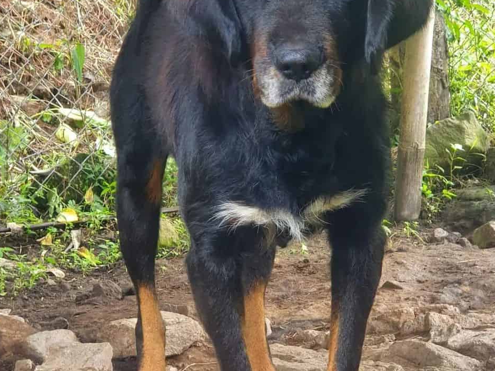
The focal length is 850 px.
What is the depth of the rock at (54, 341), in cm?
397.5
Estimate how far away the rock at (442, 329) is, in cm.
420.7
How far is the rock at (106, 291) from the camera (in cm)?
510.9
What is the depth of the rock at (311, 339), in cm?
432.8
